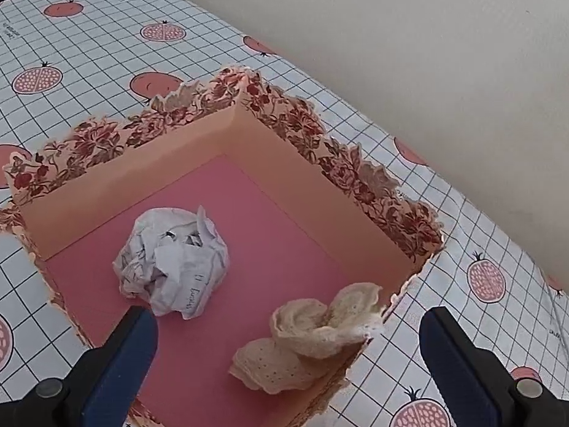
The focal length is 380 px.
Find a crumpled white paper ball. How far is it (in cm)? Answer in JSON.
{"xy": [172, 261], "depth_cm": 24.4}
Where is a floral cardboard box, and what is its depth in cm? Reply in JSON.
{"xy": [353, 169], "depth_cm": 30.3}
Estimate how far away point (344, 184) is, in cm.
31.8
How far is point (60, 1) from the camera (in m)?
0.516
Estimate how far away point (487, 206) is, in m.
0.544
